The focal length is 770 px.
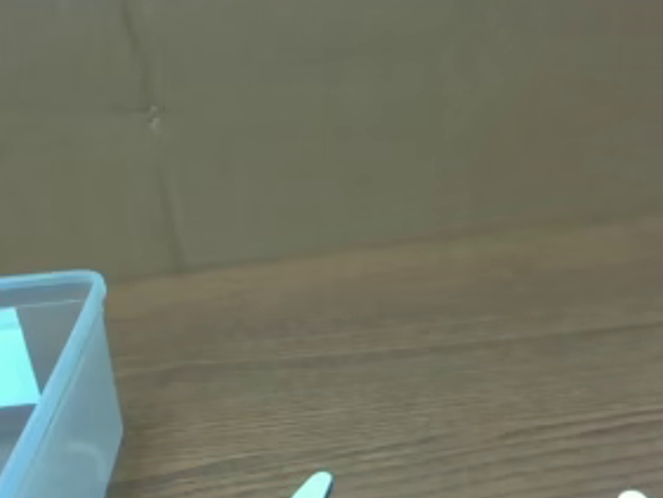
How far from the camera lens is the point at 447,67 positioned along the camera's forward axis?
58.4 cm

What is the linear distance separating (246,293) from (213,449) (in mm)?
190

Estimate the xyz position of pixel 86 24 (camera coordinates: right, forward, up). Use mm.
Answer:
(-180, 553, 164)

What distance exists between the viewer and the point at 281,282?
599 mm

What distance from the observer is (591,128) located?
2.001 ft

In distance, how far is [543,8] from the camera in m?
0.57

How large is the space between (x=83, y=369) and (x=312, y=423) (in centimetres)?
13.3

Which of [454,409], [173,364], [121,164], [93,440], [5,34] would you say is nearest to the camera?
[93,440]

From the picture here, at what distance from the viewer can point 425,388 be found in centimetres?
44.5

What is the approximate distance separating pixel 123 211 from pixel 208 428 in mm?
246

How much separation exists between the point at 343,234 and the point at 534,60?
196mm

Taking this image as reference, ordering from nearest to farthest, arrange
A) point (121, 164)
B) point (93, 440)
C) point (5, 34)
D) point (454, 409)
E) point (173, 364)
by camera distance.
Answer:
point (93, 440) < point (454, 409) < point (173, 364) < point (5, 34) < point (121, 164)

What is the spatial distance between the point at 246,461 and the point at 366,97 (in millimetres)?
303

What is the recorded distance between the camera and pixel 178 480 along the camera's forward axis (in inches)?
15.44

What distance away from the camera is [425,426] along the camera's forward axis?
1.354 feet

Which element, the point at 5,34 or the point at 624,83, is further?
the point at 624,83

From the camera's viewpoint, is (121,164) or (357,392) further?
(121,164)

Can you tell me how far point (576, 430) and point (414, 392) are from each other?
9.0 cm

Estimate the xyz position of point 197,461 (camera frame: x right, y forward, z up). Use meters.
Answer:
(-0.073, 0.405, -0.115)

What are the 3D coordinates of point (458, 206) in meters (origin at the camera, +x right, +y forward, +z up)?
(0.101, 0.629, 0.034)

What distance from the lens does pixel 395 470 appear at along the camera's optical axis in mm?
383

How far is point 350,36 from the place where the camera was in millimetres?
571

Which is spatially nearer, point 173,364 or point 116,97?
point 173,364
